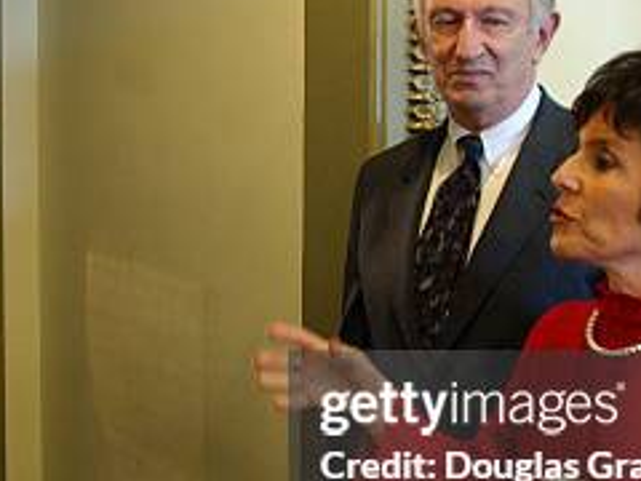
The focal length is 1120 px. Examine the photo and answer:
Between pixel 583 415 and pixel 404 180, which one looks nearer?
pixel 583 415

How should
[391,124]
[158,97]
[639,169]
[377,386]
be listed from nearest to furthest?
[639,169], [377,386], [391,124], [158,97]

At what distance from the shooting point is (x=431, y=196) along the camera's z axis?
1.71 meters

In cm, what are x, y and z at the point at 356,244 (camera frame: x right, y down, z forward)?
(5, 1, 177)

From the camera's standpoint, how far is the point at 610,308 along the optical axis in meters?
1.31

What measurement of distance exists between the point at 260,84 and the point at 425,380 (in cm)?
79

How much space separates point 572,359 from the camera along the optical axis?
1335 mm

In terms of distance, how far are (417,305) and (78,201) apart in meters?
1.26

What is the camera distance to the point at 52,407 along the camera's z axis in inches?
111

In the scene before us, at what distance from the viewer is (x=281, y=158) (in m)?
2.11

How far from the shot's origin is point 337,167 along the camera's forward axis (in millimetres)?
1944

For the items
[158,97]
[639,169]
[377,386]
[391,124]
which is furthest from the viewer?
[158,97]

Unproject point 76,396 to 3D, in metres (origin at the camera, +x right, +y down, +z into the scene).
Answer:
(-0.60, 0.39, 2.71)

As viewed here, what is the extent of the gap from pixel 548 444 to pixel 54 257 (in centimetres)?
169

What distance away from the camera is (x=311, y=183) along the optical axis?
6.58 feet

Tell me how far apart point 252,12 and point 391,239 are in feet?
2.15

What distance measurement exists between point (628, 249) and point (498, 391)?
0.31 meters

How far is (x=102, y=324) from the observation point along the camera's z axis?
261 cm

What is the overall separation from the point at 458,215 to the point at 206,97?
2.60 ft

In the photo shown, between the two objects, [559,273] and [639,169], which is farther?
[559,273]

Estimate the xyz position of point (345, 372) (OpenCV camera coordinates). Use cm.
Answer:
(3, 18, 153)

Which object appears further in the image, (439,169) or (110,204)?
(110,204)

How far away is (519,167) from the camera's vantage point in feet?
5.29
